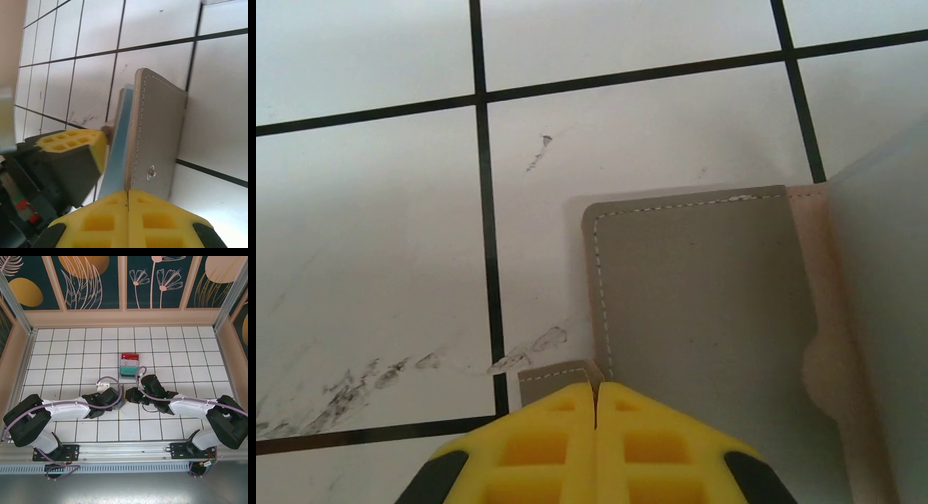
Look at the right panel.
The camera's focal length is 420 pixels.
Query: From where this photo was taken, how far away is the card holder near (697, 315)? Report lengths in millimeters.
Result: 111 mm.
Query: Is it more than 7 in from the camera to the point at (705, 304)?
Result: No.
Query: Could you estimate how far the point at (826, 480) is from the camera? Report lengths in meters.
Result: 0.104 m.
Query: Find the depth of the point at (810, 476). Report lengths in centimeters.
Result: 10.4 cm.
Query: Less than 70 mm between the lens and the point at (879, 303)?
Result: No.
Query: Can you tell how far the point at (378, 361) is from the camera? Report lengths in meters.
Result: 0.120 m.
